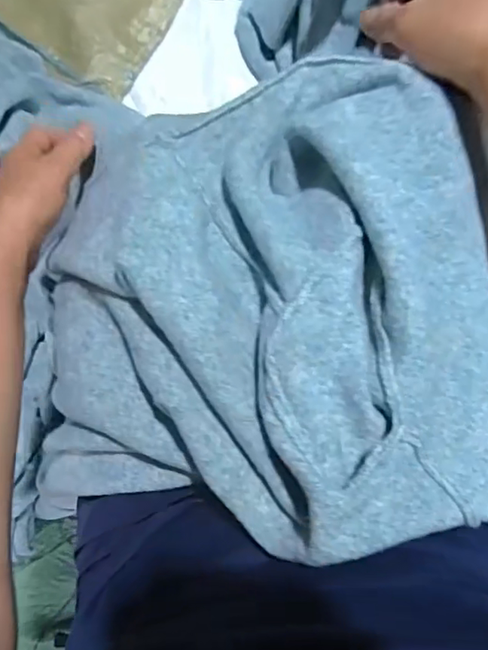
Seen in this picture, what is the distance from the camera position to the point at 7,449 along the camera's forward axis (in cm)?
35.7

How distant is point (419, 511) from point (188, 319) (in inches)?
6.84

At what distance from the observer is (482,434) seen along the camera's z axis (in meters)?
0.350

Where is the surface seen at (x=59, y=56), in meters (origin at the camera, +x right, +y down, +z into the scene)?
(-0.262, -0.352, 0.873)

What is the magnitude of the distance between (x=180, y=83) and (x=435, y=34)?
0.554m

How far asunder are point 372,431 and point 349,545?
0.069 metres

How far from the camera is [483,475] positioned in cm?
33.5

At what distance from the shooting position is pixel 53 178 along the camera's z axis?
42.3 cm

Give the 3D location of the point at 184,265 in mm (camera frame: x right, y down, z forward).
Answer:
(-38, -29, 357)

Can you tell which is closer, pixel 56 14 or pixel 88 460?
pixel 88 460

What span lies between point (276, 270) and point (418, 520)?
16.8 cm

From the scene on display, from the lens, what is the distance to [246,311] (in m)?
0.378

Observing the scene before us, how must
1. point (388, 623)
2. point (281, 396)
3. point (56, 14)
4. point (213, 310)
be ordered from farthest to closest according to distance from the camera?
point (56, 14)
point (213, 310)
point (281, 396)
point (388, 623)

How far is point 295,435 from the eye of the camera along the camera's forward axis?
0.301 m

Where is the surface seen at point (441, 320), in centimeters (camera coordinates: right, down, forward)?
(12.2, 0.5, 36.1)

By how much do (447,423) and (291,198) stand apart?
189mm

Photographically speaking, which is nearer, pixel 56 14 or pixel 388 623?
pixel 388 623

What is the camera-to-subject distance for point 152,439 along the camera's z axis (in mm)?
363

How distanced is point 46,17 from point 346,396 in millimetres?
800

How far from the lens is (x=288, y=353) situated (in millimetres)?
318

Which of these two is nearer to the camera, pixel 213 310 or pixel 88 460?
pixel 213 310

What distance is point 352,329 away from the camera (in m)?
0.329

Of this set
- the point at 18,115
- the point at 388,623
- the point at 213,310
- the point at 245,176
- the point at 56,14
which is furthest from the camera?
the point at 56,14
